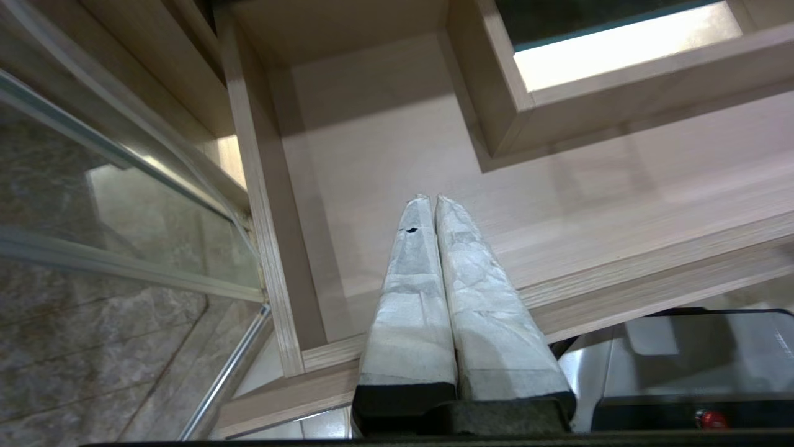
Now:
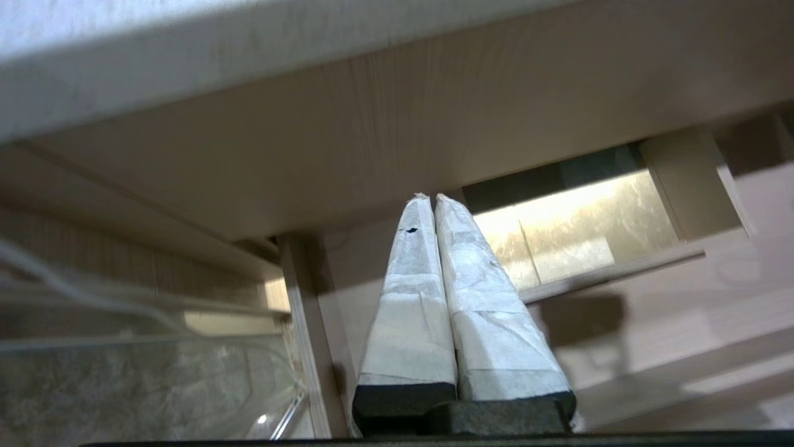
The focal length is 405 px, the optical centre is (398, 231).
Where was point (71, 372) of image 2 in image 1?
out of view
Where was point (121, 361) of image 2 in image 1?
[50, 272]
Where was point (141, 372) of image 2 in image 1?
[74, 284]
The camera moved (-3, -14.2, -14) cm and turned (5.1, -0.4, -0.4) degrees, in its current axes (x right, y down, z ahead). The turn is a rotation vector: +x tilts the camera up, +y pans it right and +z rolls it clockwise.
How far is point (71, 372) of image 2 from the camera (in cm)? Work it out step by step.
In image 1: out of view, so can't triangulate
Depth: about 83.5 cm
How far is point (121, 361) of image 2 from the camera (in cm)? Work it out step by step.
In image 1: (50, 272)
Lens distortion: small
Without the rotation = (50, 272) rotated by (-5.1, 0.4, 0.4) degrees = (50, 306)
Parallax in x = 50 - 121 = -71 px
Pixels from centre = 50 - 398 = -348 px
Depth = (focal length * move right - pixels from centre * move ahead) / parallax = (405 * (-3) - (-348) * (-14)) / (-71) = (-1215 - 4872) / (-71) = -6087 / (-71) = 85.7 cm
